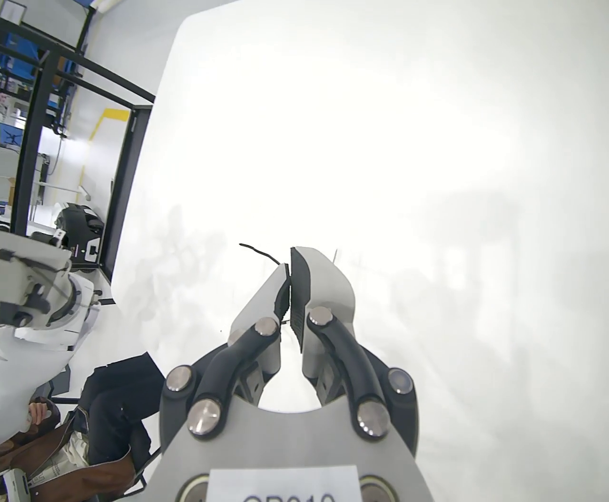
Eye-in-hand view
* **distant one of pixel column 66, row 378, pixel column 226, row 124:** pixel column 66, row 378
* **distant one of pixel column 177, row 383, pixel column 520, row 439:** pixel column 520, row 439
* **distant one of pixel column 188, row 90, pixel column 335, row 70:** pixel column 188, row 90
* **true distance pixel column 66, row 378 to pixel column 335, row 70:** 3540 millimetres
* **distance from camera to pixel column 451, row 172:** 169 millimetres
